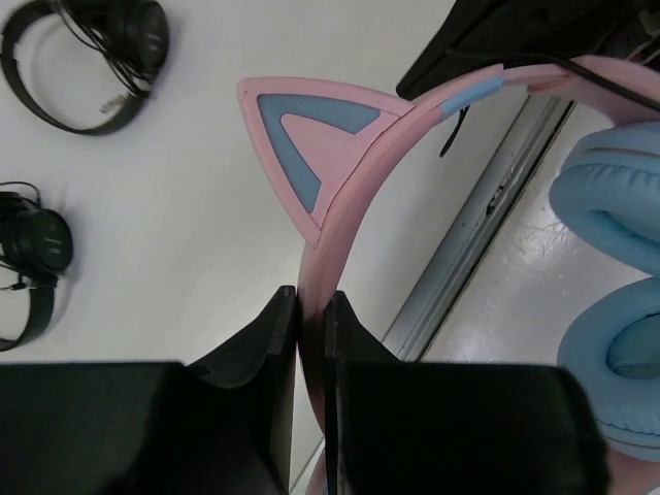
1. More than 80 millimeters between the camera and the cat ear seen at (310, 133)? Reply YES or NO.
YES
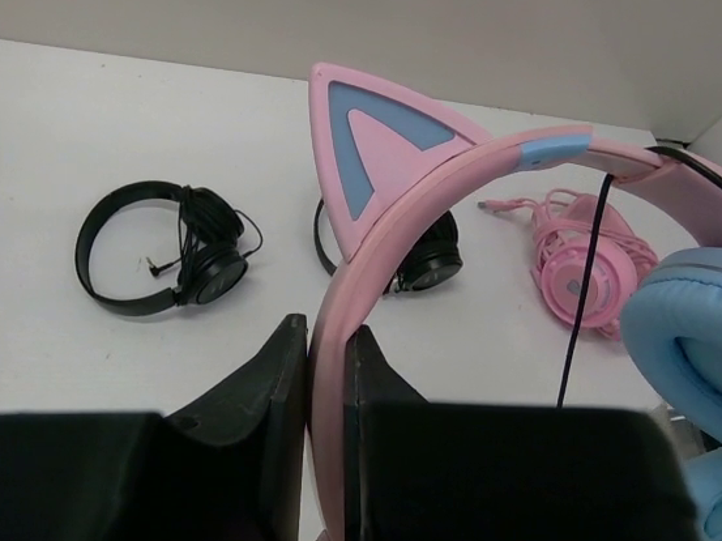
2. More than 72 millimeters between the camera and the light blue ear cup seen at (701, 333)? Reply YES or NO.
YES
